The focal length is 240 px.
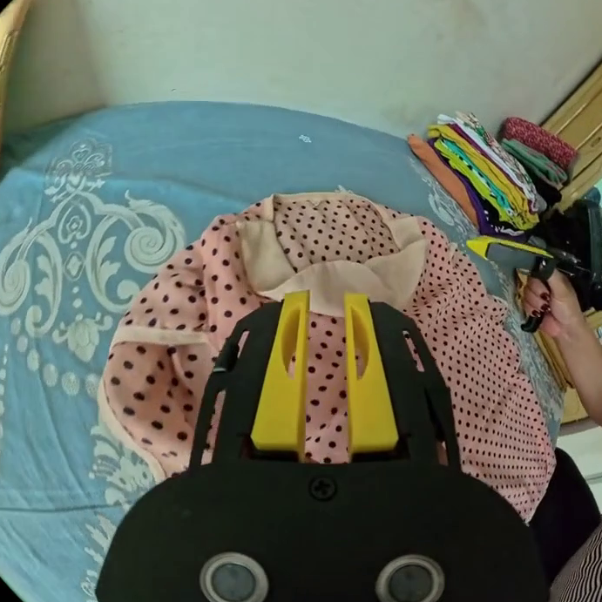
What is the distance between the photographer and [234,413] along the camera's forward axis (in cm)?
7.0

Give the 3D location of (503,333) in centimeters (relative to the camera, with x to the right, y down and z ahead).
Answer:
(42.9, 6.8, 40.4)

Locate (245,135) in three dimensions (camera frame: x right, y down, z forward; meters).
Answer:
(-0.110, -0.309, 0.395)

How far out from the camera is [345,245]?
35.6cm

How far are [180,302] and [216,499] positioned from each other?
19.2 centimetres

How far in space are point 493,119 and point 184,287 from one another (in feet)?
4.890

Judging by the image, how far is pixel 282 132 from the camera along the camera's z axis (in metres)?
0.442

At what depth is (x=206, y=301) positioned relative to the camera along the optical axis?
22.4 centimetres

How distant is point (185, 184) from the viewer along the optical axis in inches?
11.93

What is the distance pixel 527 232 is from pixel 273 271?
1220mm

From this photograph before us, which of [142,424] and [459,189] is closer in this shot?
[142,424]

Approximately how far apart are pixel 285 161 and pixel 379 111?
51.4cm

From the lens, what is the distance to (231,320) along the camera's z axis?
0.226 m

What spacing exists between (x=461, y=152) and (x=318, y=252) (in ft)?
2.292

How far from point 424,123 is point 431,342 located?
2.935 ft

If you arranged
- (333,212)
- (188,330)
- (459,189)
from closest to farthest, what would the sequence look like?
(188,330)
(333,212)
(459,189)

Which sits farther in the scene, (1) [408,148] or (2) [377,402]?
(1) [408,148]

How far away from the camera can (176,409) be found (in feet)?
0.579

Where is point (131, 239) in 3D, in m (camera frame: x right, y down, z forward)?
(-0.201, -0.072, 0.245)

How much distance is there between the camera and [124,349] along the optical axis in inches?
6.85

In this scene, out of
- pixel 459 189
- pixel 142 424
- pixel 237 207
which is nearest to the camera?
pixel 142 424

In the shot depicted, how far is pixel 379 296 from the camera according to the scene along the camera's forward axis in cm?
33.0

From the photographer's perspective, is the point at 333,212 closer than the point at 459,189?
Yes
